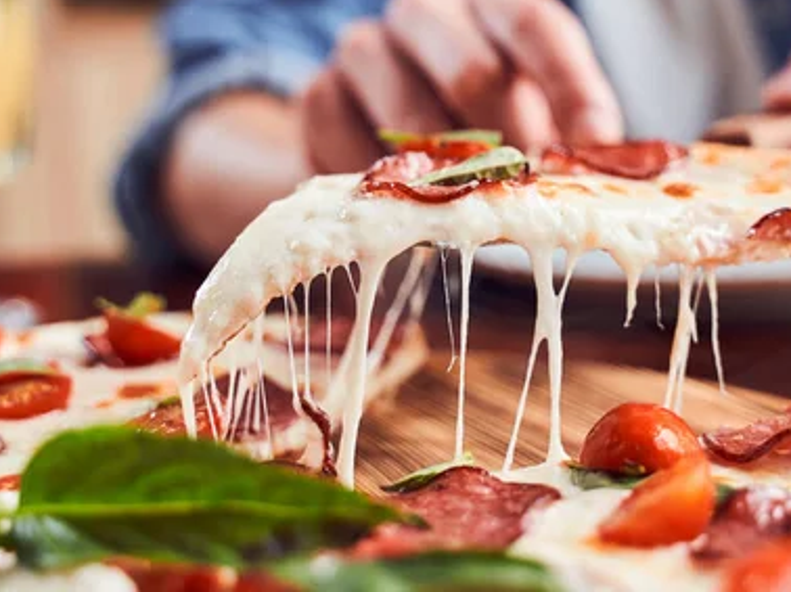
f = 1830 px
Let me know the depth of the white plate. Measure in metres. Along the camera's viewing axis, the white plate is 0.512 m out.
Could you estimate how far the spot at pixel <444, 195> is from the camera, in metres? Seen from the camera, the spot at pixel <444, 195> lies at a depth of 0.409 m.
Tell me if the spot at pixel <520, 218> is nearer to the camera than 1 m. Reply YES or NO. YES.
